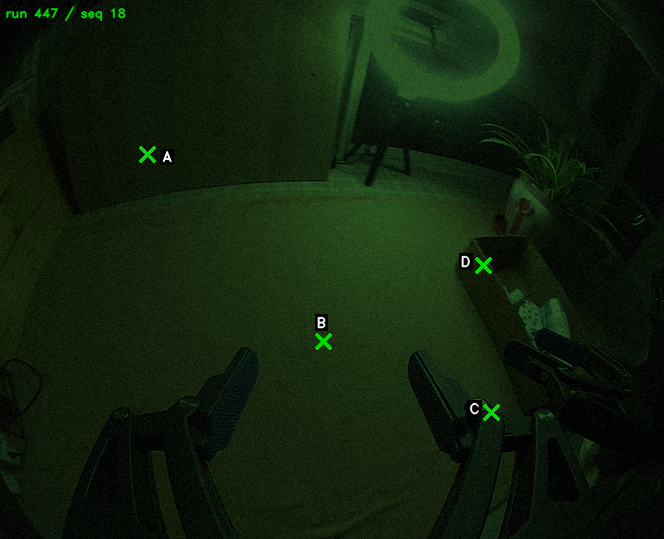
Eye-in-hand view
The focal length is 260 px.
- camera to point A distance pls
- Around 330 millimetres.
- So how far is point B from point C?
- It's about 219 millimetres.
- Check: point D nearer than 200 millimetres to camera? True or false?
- False.
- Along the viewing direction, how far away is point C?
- Maybe 62 millimetres.
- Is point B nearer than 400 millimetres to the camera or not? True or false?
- True.
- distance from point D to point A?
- Somewhere around 579 millimetres.
